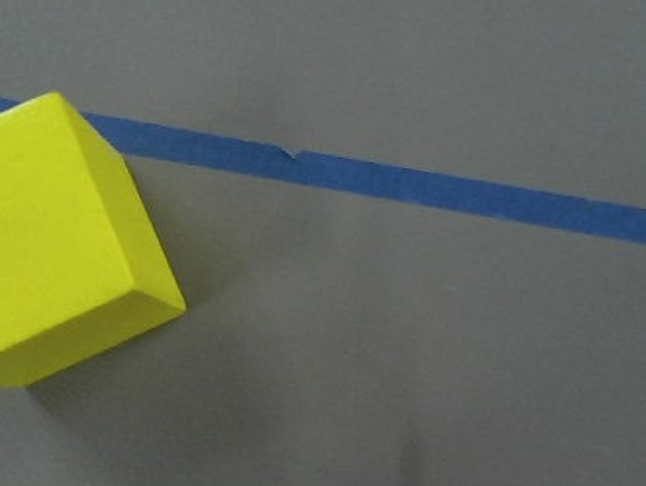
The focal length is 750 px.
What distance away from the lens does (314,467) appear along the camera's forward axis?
0.652 feet

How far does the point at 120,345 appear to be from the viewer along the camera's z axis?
0.683ft

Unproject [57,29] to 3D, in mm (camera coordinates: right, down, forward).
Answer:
(-79, -63, 228)

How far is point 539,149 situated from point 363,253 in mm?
59

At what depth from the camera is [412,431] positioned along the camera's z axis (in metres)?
0.200

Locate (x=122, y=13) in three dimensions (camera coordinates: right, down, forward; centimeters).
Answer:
(-6.0, -6.8, 22.8)

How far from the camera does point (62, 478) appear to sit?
0.667 feet

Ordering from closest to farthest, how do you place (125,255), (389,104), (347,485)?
(125,255), (347,485), (389,104)

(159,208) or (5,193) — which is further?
(159,208)

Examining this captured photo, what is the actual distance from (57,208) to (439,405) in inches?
4.28

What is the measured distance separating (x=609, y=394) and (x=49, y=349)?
14.4cm

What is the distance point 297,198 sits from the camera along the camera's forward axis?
214mm

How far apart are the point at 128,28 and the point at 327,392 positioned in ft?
0.401

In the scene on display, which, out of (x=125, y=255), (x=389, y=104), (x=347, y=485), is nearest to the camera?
(x=125, y=255)

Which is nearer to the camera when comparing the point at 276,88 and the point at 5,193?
the point at 5,193

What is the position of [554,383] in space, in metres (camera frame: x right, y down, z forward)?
(0.063, 0.038, 0.201)

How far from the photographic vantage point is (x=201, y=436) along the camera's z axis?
0.663ft

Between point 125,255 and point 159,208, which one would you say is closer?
point 125,255

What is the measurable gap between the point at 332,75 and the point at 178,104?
1.80 inches

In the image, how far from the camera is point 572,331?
0.666ft

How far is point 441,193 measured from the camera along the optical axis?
0.212m

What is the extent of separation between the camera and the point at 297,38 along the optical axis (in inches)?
8.79

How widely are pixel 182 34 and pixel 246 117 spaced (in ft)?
0.107
